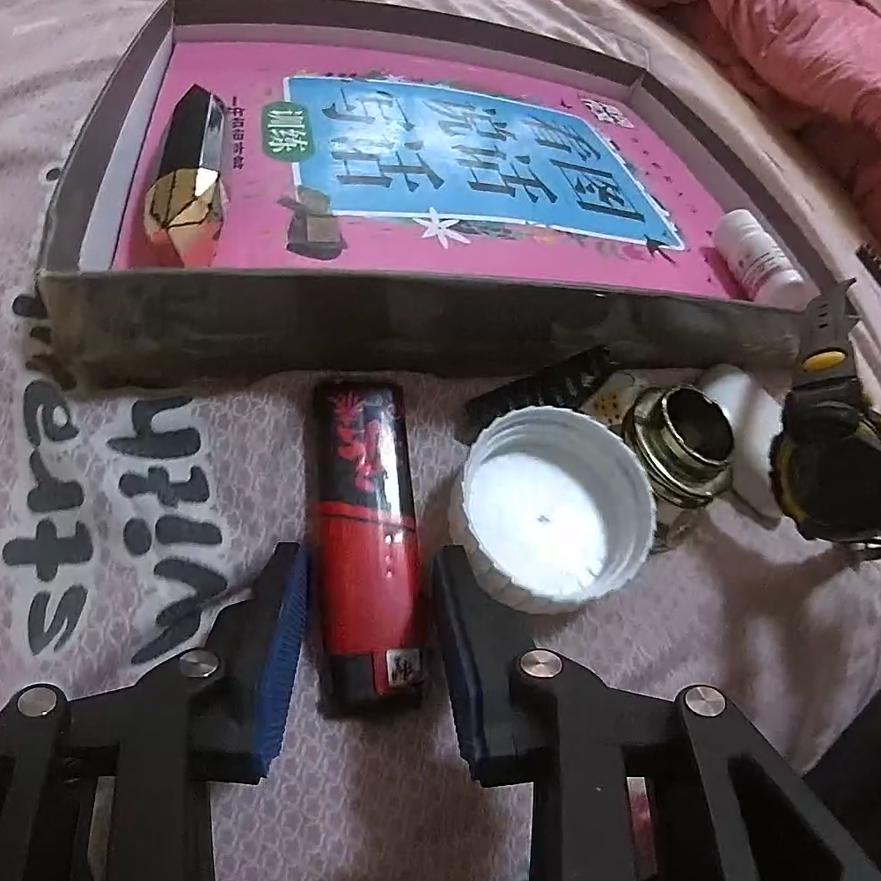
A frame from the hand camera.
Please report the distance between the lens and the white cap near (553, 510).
The camera sees the white cap near (553, 510) at a depth of 0.126 metres.
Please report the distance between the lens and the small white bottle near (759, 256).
The camera sees the small white bottle near (759, 256) at a depth of 0.184 metres.
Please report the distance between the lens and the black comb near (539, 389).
The camera sees the black comb near (539, 389) at a depth of 0.146 metres.
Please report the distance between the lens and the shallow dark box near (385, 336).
The camera sees the shallow dark box near (385, 336) at a depth of 0.132 metres.
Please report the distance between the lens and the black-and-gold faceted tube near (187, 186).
The camera sees the black-and-gold faceted tube near (187, 186) at a depth of 0.134 metres.
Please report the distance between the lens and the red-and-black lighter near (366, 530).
The camera sees the red-and-black lighter near (366, 530) at a depth of 0.115 metres.
